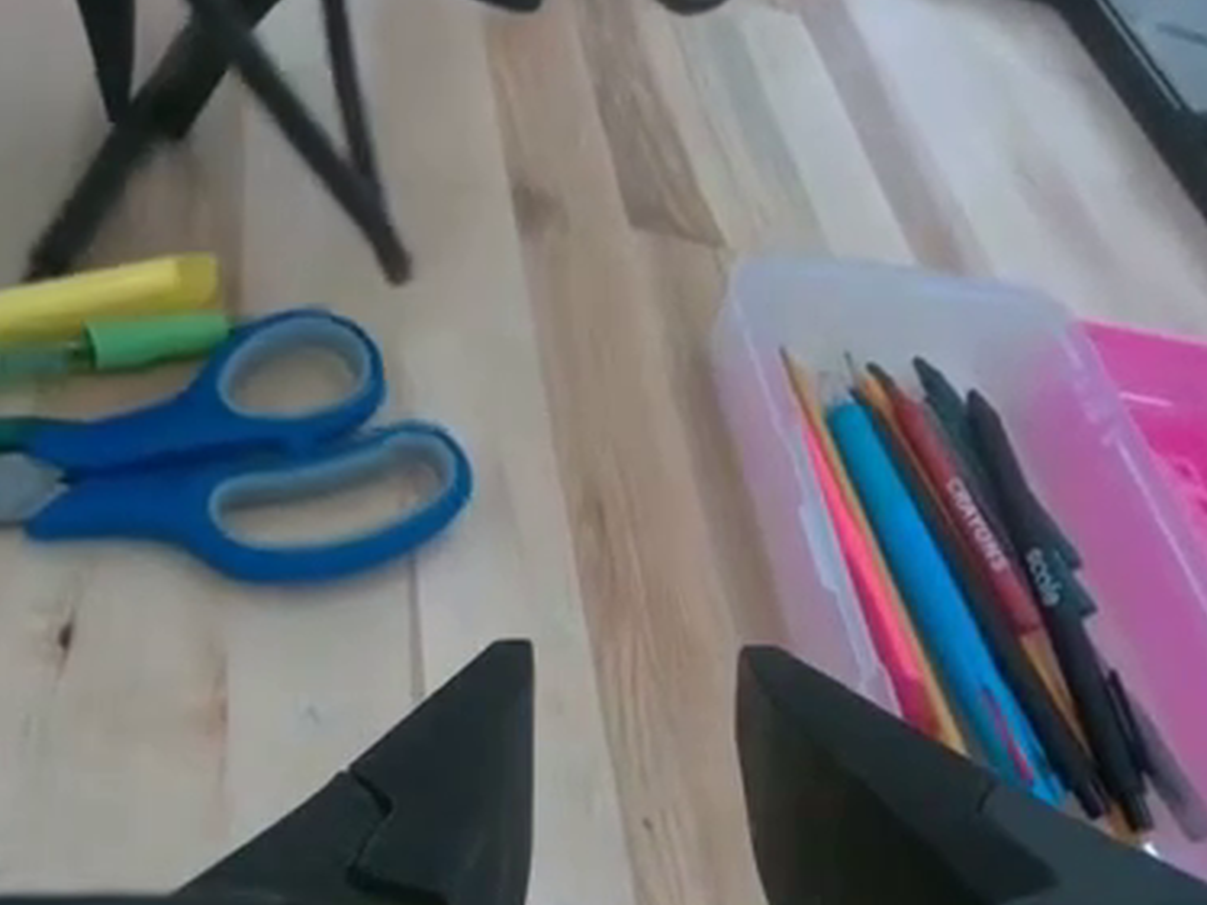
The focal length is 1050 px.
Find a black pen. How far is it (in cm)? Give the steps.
Location: (983, 426)
Edge pixels: (975, 395), (1144, 830)
Apparent span = √((1144 − 975)² + (830 − 395)²) = 467 px
Physical span ≈ 14.3 cm
Depth = focal length × physical span ÷ apparent span = 1050 × 14.3 ÷ 467 = 32.2 cm
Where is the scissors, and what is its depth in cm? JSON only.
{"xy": [140, 475], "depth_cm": 23.6}
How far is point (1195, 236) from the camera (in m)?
0.53
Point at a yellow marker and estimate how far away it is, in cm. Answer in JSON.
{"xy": [40, 314], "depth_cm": 25.1}
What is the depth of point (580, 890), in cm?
22.6
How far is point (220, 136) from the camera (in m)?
0.32
